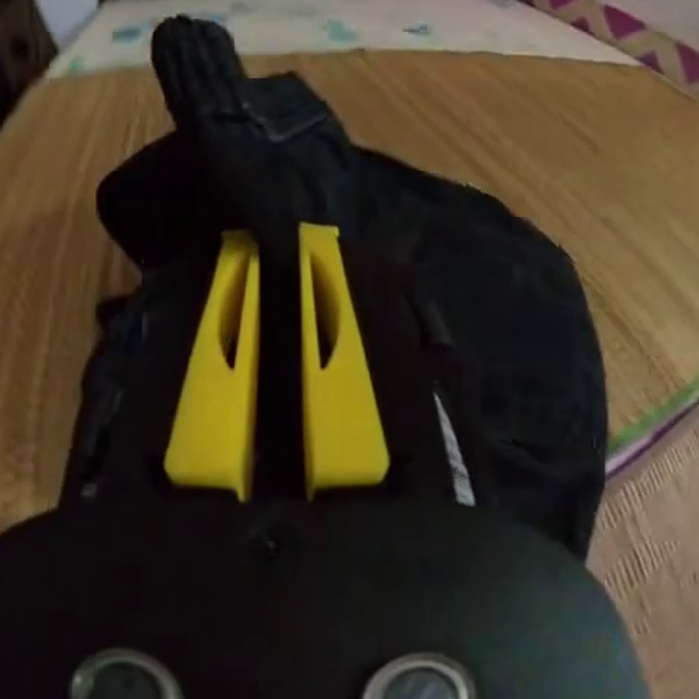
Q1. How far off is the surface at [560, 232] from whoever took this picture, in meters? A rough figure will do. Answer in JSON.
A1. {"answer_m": 0.54}

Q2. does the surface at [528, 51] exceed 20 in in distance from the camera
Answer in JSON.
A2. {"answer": true}

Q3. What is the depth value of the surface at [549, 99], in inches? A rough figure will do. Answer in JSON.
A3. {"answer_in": 33}

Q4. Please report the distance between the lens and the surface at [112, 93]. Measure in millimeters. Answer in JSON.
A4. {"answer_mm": 643}

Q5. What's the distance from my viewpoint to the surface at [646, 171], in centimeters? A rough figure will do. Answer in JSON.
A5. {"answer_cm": 69}

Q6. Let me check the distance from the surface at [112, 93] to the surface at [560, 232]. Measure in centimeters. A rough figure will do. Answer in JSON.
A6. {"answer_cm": 89}

